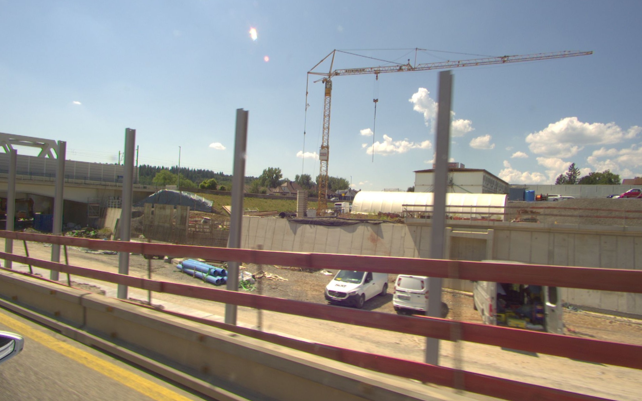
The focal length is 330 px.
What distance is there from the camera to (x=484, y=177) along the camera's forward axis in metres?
69.9

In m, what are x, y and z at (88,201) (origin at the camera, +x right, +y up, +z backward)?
(-40.76, -0.14, -58.45)

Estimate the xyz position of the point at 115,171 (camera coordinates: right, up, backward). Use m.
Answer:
(-44.09, 5.87, -71.47)

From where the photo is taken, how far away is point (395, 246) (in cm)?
2792

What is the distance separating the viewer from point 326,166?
5036 centimetres

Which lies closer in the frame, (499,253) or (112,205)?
(499,253)

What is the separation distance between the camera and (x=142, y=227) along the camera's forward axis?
177 feet

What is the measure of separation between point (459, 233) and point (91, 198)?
2405 inches

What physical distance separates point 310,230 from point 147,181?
4543 centimetres

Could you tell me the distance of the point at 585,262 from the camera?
21483 millimetres

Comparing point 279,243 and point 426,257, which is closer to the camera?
point 426,257

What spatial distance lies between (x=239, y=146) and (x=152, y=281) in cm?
1479

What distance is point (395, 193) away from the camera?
6297cm

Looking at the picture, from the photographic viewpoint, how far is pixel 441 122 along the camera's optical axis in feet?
19.5

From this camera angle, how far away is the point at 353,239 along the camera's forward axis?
98.5ft

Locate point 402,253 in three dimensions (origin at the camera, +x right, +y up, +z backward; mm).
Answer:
(6709, -4189, -27512)

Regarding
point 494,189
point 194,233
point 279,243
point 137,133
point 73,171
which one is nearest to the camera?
point 137,133

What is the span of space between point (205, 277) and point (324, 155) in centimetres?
3316

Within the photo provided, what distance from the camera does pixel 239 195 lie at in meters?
8.60

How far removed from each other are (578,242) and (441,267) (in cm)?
2189

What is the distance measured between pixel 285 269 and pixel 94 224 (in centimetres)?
4998

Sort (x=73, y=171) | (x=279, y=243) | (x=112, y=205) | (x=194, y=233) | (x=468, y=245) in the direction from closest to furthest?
(x=468, y=245) < (x=279, y=243) < (x=194, y=233) < (x=112, y=205) < (x=73, y=171)

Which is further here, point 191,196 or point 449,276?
point 191,196
